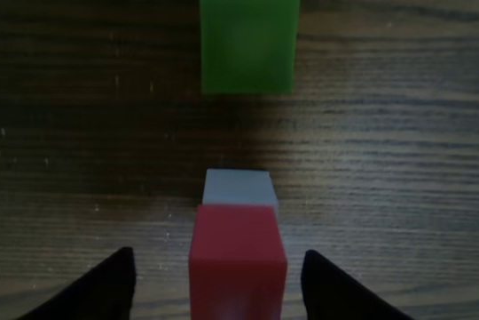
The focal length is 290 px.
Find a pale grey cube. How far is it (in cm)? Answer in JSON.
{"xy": [239, 188], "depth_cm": 10.6}
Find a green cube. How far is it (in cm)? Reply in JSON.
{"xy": [249, 44], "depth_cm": 7.7}
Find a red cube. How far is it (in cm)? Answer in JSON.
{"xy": [235, 261], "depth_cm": 7.2}
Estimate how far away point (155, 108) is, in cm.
11.1
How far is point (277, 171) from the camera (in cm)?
11.9
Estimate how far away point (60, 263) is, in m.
0.14
